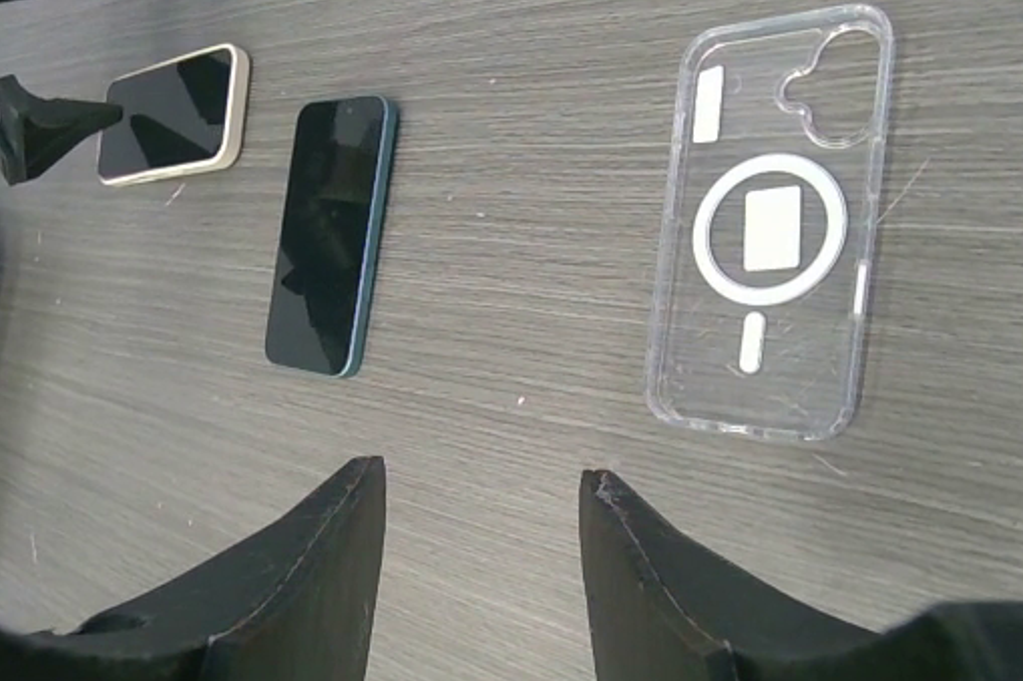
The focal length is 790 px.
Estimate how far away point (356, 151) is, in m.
0.407
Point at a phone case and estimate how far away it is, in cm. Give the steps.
Location: (774, 191)
Edge pixels: (746, 434), (792, 17)
Size in pixels = sqrt((792 - 746)^2 + (434 - 17)^2) = 420 px
True size ≈ 15.6 cm
Distance from the camera = focal length * true size / size in pixels = 790 * 15.6 / 420 = 29.3 cm
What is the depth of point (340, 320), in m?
0.407
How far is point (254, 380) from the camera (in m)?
0.452
